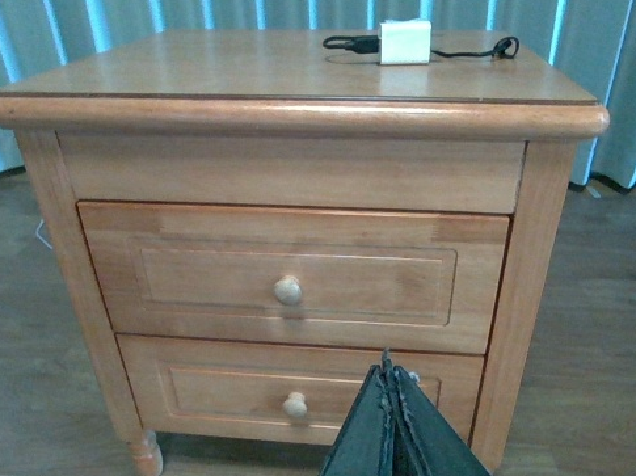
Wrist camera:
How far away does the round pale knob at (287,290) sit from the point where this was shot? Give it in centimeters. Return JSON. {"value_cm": 46.0}
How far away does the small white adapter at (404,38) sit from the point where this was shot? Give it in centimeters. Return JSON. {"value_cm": 49.6}
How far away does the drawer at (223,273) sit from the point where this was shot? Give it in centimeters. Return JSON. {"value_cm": 48.1}
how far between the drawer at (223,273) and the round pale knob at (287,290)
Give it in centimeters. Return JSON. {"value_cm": 6.6}
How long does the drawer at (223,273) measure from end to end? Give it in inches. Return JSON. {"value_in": 14.6}
